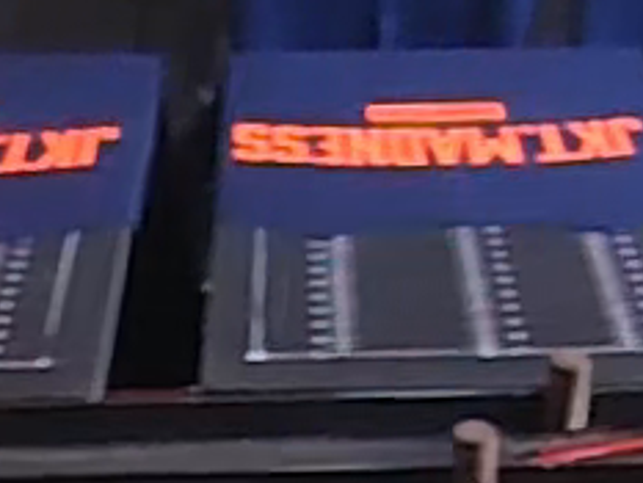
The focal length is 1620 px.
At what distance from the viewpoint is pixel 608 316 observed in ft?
3.701

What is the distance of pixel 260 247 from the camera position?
1210 millimetres

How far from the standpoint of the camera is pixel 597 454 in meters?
0.977

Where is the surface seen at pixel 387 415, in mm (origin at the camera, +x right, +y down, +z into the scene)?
(41, 107, 996)

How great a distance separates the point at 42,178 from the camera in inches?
52.10

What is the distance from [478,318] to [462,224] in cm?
15.2

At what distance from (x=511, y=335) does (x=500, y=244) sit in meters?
0.127

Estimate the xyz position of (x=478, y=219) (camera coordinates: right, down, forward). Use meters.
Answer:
(0.122, -0.017, 1.255)

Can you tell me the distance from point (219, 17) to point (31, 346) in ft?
3.217

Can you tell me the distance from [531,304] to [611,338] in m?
0.077

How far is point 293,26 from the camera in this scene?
2.045 metres

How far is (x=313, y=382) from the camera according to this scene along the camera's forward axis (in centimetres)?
104.7

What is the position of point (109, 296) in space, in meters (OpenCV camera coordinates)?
(-0.152, 0.040, 1.162)

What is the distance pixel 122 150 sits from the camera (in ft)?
4.473

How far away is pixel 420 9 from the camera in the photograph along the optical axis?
81.10 inches

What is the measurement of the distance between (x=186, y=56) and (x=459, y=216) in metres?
0.852

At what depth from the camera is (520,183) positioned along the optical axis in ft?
4.283

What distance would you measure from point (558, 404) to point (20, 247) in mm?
444
